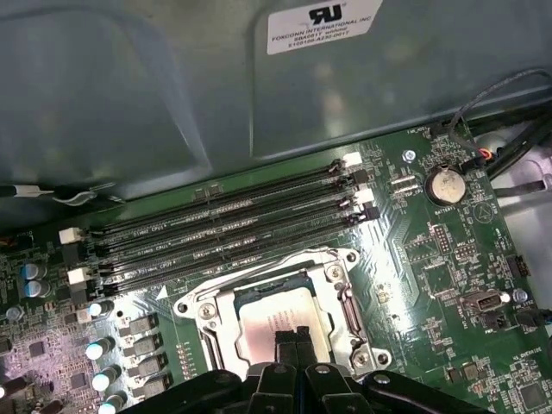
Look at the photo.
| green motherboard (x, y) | (x=430, y=250) |
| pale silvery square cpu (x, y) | (x=280, y=317) |
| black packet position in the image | no black packet visible |
